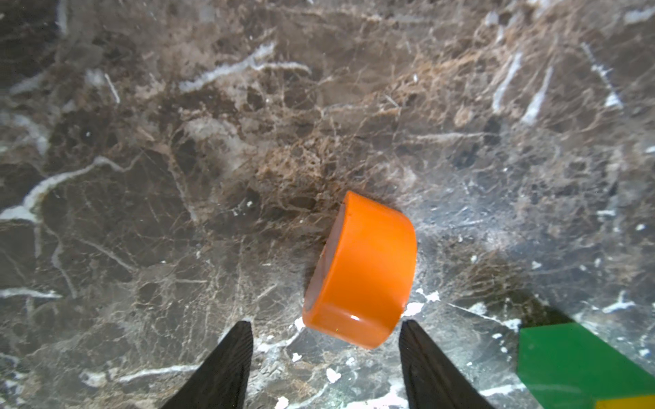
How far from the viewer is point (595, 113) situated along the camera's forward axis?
105 millimetres

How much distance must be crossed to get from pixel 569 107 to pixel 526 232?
0.057 meters

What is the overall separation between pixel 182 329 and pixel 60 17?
0.154 m

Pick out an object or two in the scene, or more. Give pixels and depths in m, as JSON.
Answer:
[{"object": "dark marble desk", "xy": [177, 177], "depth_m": 0.115}]

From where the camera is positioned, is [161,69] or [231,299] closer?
[161,69]

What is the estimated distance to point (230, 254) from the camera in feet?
0.405

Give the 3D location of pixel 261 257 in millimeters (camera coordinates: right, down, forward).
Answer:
(-34, 26, 123)

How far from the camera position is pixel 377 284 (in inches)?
3.47

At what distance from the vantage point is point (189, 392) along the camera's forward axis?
2.38 inches

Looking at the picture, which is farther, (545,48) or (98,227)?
(98,227)

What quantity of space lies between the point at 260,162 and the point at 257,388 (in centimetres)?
13.0

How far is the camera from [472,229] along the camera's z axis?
4.63 inches

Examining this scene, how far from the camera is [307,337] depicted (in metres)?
0.134

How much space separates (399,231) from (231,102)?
0.306 ft

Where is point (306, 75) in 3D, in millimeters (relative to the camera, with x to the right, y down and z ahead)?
(-8, -55, 104)

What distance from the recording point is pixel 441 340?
13.2cm

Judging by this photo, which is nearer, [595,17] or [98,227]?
[595,17]

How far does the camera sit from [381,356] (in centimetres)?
13.5
